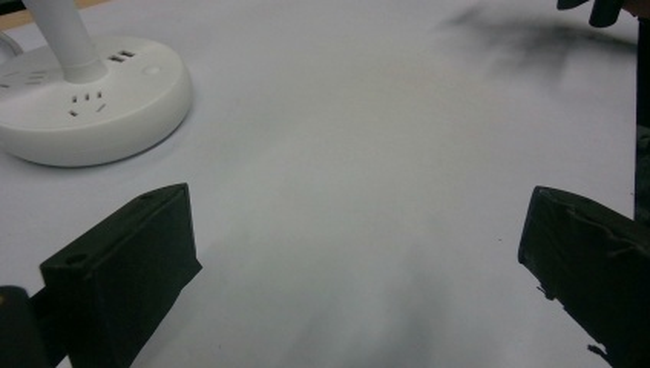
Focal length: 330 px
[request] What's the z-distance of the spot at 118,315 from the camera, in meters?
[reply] 0.063 m or so.
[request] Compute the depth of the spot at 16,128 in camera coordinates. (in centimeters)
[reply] That's 17.2 cm.
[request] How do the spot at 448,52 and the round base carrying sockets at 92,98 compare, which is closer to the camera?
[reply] Looks like the round base carrying sockets at 92,98.
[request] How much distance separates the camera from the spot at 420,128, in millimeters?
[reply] Close to 240 mm.
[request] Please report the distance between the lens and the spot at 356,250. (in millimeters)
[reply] The depth is 168 mm.
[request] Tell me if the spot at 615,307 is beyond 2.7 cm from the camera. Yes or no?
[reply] Yes
